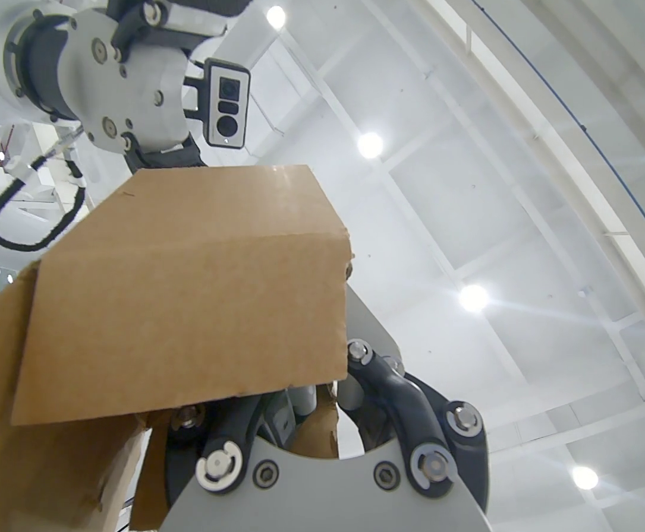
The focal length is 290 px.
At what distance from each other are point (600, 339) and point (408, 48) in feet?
16.858

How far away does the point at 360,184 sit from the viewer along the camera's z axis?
5193mm

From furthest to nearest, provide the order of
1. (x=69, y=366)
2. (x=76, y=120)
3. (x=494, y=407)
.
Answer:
(x=494, y=407), (x=76, y=120), (x=69, y=366)

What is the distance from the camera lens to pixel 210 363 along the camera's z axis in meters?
0.064

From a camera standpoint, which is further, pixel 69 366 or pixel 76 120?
pixel 76 120

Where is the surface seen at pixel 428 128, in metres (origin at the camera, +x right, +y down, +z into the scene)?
(1.684, -2.179, 4.497)

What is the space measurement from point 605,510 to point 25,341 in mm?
4917

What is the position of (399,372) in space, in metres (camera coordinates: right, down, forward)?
(0.025, 0.034, 0.090)

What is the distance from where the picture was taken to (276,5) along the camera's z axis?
508.3cm

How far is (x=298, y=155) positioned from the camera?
5.569m

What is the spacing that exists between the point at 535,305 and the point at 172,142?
16.894 ft

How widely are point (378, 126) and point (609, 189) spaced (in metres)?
3.449

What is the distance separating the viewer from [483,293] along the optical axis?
446.4 centimetres

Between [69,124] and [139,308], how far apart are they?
0.676 feet

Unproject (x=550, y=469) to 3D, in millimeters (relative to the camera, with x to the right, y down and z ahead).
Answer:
(3009, 2674, 3374)

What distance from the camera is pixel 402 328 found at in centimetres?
499.1

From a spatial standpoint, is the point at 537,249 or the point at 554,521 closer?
the point at 554,521

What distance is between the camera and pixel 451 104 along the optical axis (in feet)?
14.209

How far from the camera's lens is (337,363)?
0.066 meters

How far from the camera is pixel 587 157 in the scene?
140.52 inches

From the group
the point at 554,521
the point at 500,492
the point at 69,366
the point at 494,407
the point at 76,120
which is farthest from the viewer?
the point at 494,407

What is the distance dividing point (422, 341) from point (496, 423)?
5.164 feet
